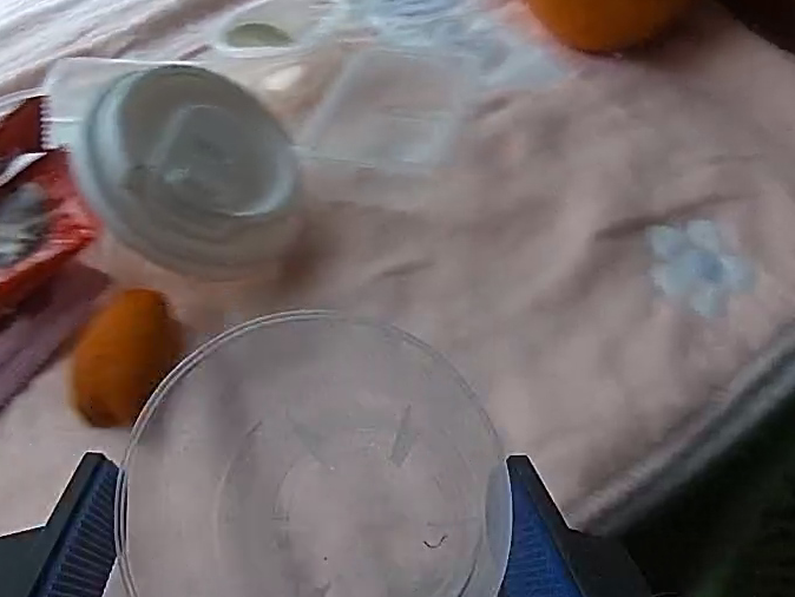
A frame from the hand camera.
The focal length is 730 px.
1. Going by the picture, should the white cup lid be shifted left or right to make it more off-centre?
left
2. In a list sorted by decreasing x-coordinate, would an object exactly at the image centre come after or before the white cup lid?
before
